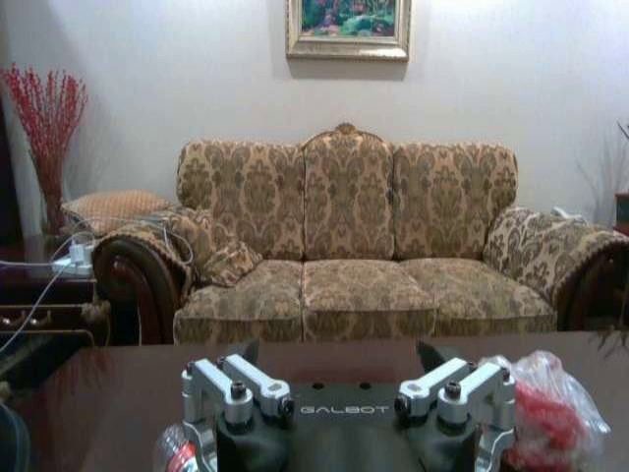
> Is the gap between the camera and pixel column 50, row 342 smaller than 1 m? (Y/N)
N
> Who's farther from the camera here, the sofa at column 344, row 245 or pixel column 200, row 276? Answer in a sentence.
The sofa at column 344, row 245 is the more distant one.
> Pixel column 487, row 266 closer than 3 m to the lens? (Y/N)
Y
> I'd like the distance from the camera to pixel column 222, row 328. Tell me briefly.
Approximately 1.30 m.
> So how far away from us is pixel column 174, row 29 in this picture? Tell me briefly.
2.03 m.
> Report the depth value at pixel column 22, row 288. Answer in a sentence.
It's 1.38 m away.
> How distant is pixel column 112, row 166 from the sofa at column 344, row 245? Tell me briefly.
Roughly 1.61 m in a straight line.
